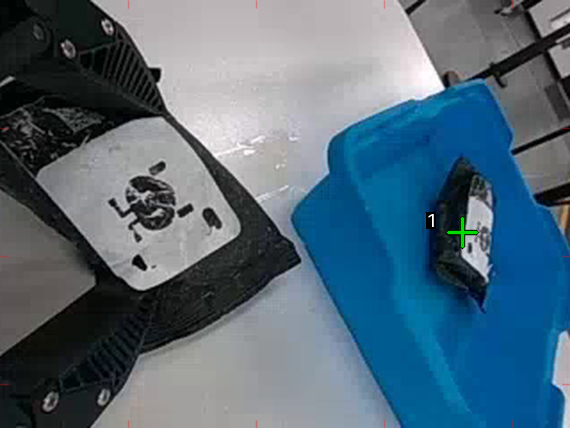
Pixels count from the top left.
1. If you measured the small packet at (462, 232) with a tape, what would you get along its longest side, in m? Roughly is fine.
0.13
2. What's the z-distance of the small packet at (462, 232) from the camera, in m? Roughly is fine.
0.35
